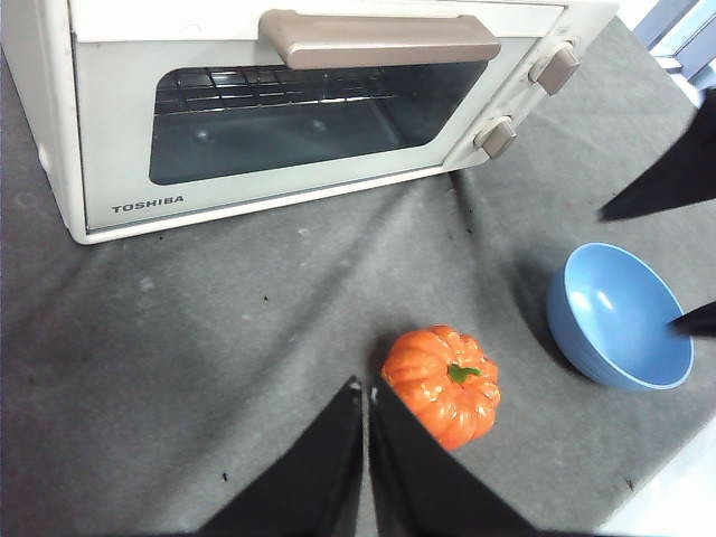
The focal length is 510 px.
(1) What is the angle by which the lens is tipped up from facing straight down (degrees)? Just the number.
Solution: 38
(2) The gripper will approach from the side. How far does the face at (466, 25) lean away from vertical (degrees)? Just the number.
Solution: 86
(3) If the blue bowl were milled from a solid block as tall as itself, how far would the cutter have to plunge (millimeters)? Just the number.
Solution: 55
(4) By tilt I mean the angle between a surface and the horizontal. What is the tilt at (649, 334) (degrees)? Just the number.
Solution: 63
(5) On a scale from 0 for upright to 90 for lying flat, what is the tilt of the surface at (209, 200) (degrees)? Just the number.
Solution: 0
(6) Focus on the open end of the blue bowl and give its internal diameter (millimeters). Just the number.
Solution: 127
